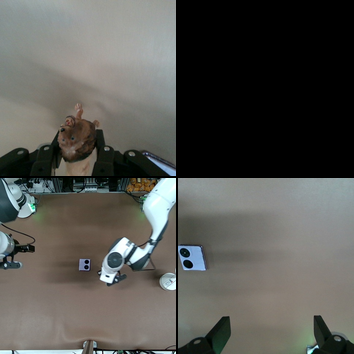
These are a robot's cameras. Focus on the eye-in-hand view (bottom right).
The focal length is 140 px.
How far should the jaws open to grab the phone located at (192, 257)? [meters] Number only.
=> 0.078
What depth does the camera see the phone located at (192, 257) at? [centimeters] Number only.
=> 45.1
